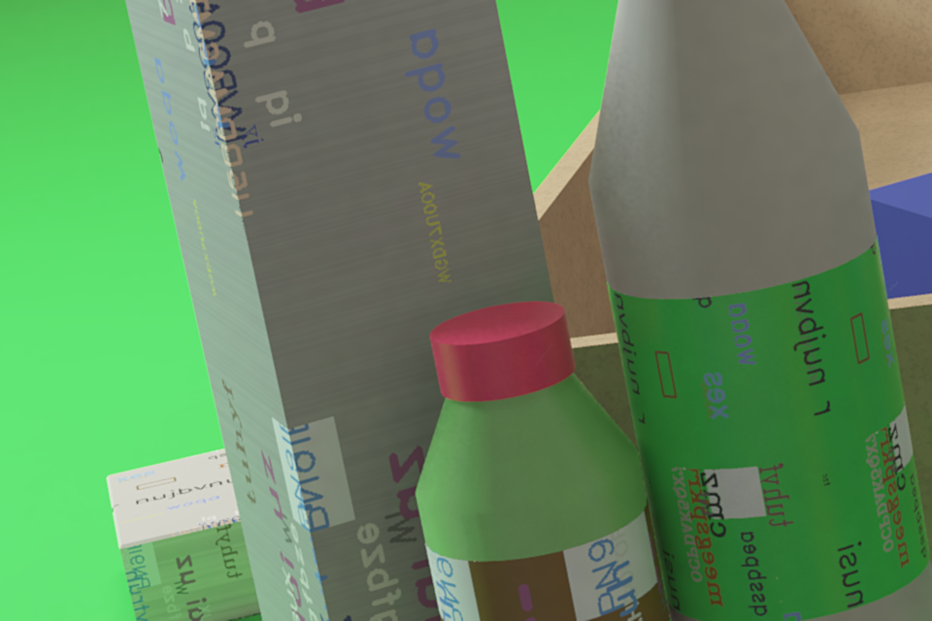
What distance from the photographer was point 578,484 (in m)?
0.716

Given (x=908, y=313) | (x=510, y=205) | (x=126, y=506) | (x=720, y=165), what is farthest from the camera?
(x=126, y=506)

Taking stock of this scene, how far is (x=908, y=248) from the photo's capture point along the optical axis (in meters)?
0.965

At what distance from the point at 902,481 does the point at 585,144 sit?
0.356 meters

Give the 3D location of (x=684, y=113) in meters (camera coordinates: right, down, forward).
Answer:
(0.046, -0.042, 0.704)

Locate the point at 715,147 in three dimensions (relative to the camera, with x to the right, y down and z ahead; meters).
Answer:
(0.053, -0.034, 0.702)

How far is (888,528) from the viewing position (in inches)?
28.70

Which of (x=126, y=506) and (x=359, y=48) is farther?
(x=126, y=506)

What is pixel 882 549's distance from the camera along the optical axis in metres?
0.728

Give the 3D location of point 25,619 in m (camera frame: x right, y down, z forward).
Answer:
(-0.126, 0.089, 0.957)

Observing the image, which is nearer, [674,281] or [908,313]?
[674,281]

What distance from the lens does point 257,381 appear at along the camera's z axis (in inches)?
30.10

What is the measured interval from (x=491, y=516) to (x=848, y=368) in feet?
0.272

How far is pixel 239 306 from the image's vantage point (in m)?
0.762

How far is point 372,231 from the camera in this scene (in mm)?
746

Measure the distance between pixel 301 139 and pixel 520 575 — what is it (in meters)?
0.108

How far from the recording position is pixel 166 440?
1.110 metres

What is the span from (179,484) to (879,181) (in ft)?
1.284

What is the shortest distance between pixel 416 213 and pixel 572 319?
263 mm

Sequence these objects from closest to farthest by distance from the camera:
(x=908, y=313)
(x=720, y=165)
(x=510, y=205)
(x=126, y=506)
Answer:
(x=720, y=165), (x=510, y=205), (x=908, y=313), (x=126, y=506)

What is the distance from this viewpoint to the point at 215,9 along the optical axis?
2.379 ft

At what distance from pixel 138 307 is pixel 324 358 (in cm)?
56.1
